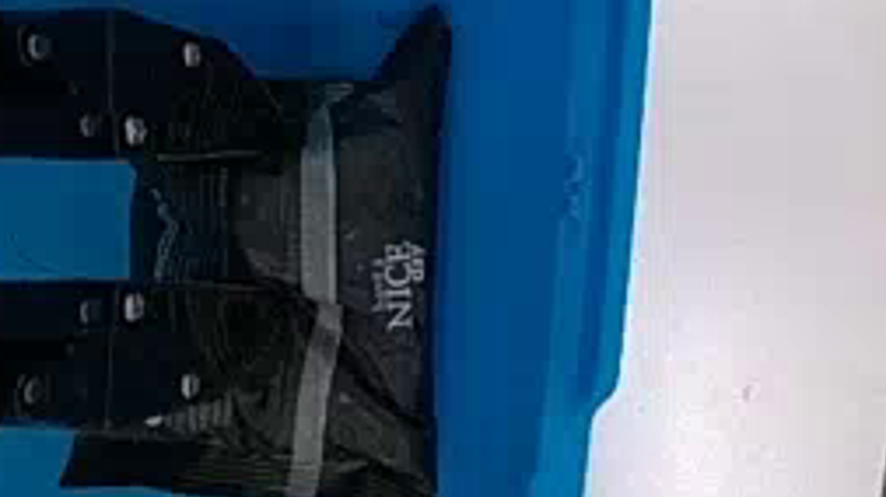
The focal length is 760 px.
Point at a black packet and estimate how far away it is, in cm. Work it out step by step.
Position in the image: (236, 442)
Opposite edges: (136, 232), (427, 271)
Apparent size = sqrt((427 - 136)^2 + (271 - 232)^2) = 294 px
Actual size: about 7.3 cm
Depth = focal length * actual size / apparent size = 760 * 7.3 / 294 = 18.9 cm
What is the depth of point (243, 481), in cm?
18.3
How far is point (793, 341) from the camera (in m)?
0.286
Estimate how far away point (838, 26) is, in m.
0.272
